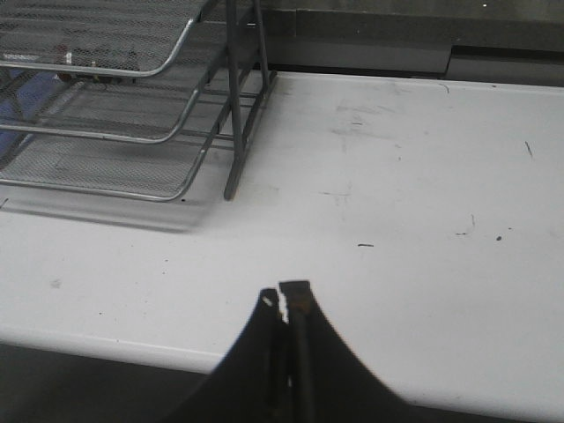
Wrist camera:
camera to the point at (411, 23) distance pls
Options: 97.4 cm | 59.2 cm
59.2 cm
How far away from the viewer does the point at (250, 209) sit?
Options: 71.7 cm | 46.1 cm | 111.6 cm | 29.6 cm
46.1 cm
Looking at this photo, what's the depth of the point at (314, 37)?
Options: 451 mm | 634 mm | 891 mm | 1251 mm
634 mm
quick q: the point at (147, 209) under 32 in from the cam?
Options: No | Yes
Yes
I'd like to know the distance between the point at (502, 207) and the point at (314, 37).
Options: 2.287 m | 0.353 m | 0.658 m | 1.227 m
0.353 m
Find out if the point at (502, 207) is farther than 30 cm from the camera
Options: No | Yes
Yes
